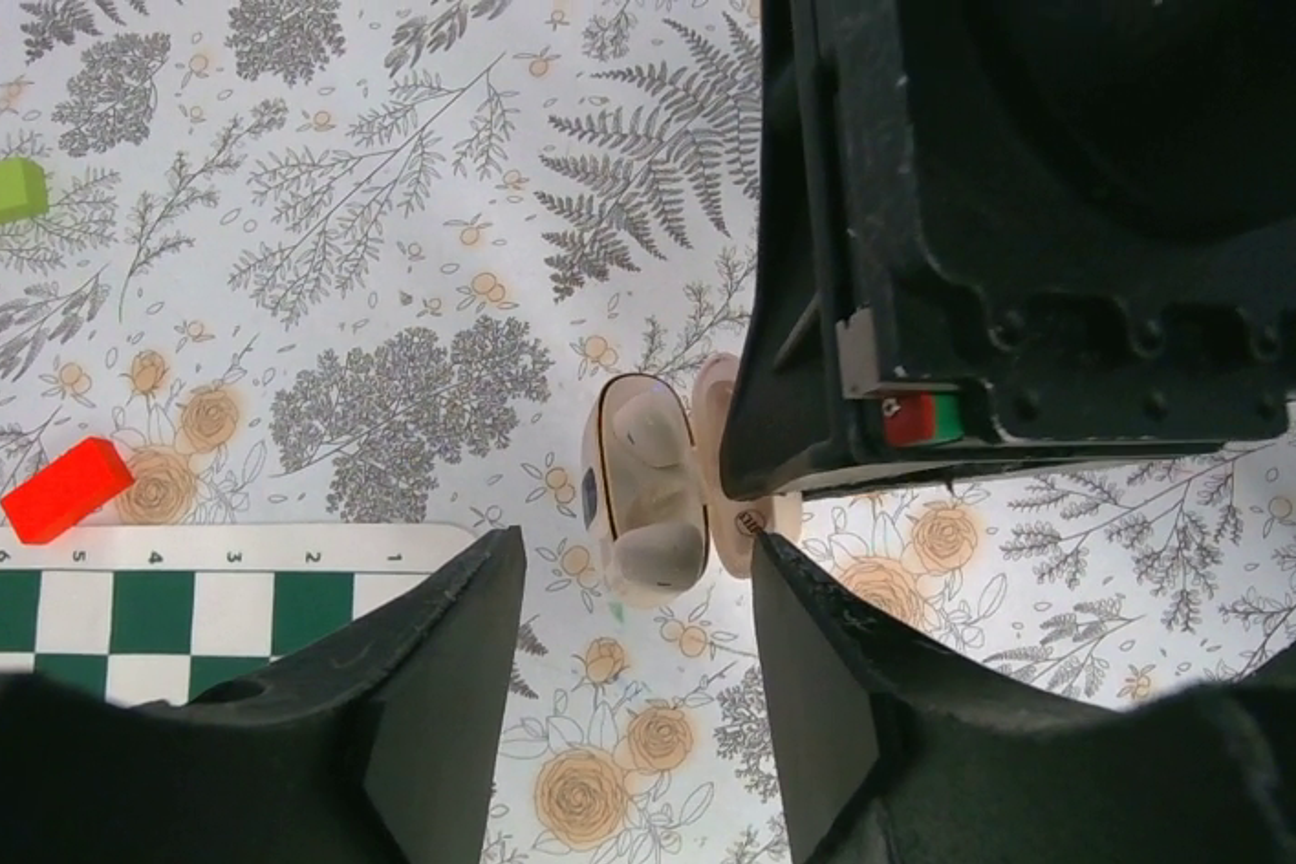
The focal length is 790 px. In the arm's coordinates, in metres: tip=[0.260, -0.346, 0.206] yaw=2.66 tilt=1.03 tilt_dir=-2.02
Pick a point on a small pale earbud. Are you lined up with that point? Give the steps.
Small pale earbud: at (650, 429)
Going straight down, the gripper lands at: (639, 549)
Gap right in the image ≈ 0.002 m
Gap up in the image ≈ 0.027 m
Image right, in the arm's axes = (cos(yaw), sin(yaw)) = (cos(2.66), sin(2.66)) = (-0.886, 0.463)
Image up, in the arm's axes = (-sin(yaw), cos(yaw)) = (-0.463, -0.886)
Move = gap right · image right + gap up · image up = 0.002 · (-0.886, 0.463) + 0.027 · (-0.463, -0.886) = (-0.014, -0.023) m
Target = tip + move = (0.260, -0.346) + (-0.014, -0.023) = (0.246, -0.369) m
Length of the move = √((-0.014)² + (-0.023)²) = 0.027 m
Lined up (within 0.02 m)? 0.027 ≥ 0.02, so no
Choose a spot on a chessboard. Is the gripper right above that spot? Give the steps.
Chessboard: at (138, 612)
Going straight down, the gripper lands at: (639, 549)
Gap right in the image ≈ -0.235 m
Gap up in the image ≈ -0.025 m
Image right, in the arm's axes = (cos(yaw), sin(yaw)) = (cos(2.66), sin(2.66)) = (-0.886, 0.463)
Image up, in the arm's axes = (-sin(yaw), cos(yaw)) = (-0.463, -0.886)
Move = gap right · image right + gap up · image up = -0.235 · (-0.886, 0.463) + (-0.025) · (-0.463, -0.886) = (0.220, -0.087) m
Target = tip + move = (0.260, -0.346) + (0.220, -0.087) = (0.480, -0.433) m
Length of the move = √(0.220² + (-0.087)²) = 0.237 m
Lined up (within 0.02 m)? 0.237 ≥ 0.02, so no
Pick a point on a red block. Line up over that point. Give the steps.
Red block: at (85, 476)
Going straight down, the gripper lands at: (639, 549)
Gap right in the image ≈ -0.257 m
Gap up in the image ≈ 0.035 m
Image right, in the arm's axes = (cos(yaw), sin(yaw)) = (cos(2.66), sin(2.66)) = (-0.886, 0.463)
Image up, in the arm's axes = (-sin(yaw), cos(yaw)) = (-0.463, -0.886)
Move = gap right · image right + gap up · image up = -0.257 · (-0.886, 0.463) + 0.035 · (-0.463, -0.886) = (0.211, -0.150) m
Target = tip + move = (0.260, -0.346) + (0.211, -0.150) = (0.471, -0.496) m
Length of the move = √(0.211² + (-0.150)²) = 0.259 m
Lined up already (within 0.02 m)? 0.259 ≥ 0.02, so no
